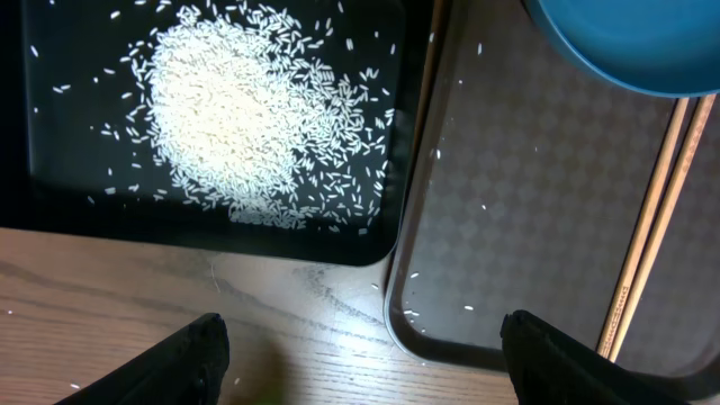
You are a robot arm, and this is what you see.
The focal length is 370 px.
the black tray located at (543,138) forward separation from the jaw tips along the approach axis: 183mm.
